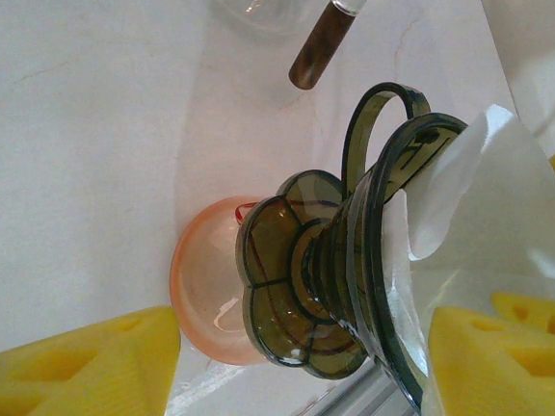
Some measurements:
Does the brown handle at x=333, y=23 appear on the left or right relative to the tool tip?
Going by the photo, right.
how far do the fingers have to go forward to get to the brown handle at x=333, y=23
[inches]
7.8 inches in the pointing direction.
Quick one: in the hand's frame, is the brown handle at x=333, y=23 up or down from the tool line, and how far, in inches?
Offset is 2.4 inches up.
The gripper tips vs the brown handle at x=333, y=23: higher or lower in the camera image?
In the camera image, the gripper tips appear lower than the brown handle at x=333, y=23.
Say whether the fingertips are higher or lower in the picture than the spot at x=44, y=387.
The fingertips are higher in the picture.
